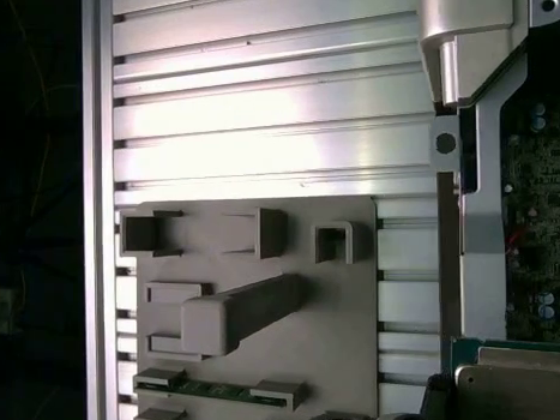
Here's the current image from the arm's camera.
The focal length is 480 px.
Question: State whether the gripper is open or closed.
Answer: I can't tell, because the gripper's jaws aren't clearly visible in the photo.

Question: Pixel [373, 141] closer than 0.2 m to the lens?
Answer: No

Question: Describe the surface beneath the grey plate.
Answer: A shiny, grooved metal surface.

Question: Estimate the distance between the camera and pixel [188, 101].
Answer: 0.391 m

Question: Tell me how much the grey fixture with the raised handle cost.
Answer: The photo doesn't show what the grey fixture cost, so I can't tell.

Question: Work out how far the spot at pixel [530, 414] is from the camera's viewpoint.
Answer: 0.137 m

